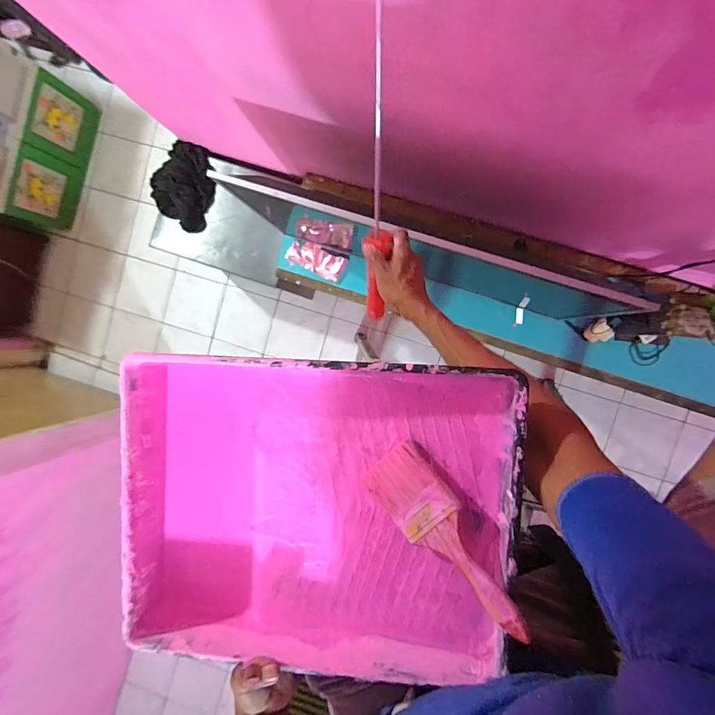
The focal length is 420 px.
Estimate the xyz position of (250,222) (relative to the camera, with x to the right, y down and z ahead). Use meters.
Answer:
(-0.439, -0.553, 1.732)

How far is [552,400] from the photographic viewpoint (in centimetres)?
38.4

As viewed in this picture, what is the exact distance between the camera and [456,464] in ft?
1.270

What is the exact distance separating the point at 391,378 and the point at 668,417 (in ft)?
7.271

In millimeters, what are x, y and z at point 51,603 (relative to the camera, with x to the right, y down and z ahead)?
(-1156, 931, 1603)

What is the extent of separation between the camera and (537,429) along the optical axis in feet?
1.220

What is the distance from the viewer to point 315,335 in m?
2.420

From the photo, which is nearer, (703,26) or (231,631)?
(231,631)

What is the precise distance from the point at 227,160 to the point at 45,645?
2.039 metres

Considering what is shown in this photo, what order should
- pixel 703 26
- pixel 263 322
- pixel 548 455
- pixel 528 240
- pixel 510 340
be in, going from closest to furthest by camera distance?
pixel 548 455, pixel 703 26, pixel 528 240, pixel 510 340, pixel 263 322

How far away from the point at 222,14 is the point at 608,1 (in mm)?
684

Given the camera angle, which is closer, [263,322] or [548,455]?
[548,455]

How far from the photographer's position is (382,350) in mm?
2321

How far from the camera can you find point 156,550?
43.6 centimetres

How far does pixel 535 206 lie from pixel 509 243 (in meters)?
0.158

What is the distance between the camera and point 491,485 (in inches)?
15.01

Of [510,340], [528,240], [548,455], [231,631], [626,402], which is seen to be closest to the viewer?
[548,455]

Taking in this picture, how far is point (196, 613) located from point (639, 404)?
228.8cm

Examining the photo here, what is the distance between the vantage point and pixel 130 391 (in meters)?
0.390

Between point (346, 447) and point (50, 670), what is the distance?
7.103ft

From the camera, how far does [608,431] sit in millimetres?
2120

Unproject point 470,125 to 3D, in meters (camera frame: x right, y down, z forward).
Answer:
(0.262, -0.539, 0.985)

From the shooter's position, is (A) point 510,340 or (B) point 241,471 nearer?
(B) point 241,471
